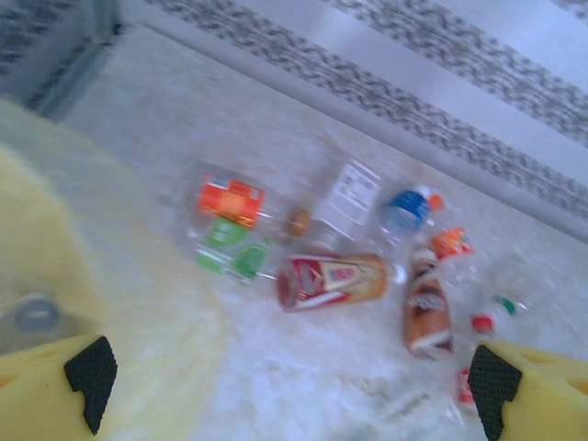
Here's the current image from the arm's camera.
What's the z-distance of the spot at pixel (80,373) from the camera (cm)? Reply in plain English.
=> Measured from the camera, the spot at pixel (80,373) is 8.1 centimeters away.
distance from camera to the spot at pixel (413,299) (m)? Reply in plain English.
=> From where the picture was taken, the spot at pixel (413,299) is about 0.518 meters away.
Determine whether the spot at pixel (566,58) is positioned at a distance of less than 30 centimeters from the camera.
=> No.
